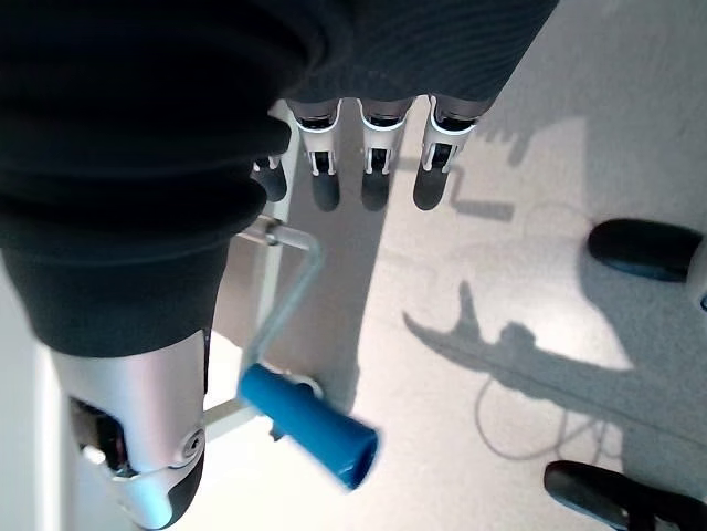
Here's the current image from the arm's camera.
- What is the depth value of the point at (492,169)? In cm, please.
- 51.2 centimeters.
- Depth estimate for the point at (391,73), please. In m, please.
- 0.087 meters.
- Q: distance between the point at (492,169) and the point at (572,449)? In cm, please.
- 43.2 centimeters.
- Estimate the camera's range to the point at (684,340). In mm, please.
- 448 millimeters.
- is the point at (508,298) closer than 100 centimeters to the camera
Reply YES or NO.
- YES.
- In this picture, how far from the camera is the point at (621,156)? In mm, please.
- 456 millimeters.
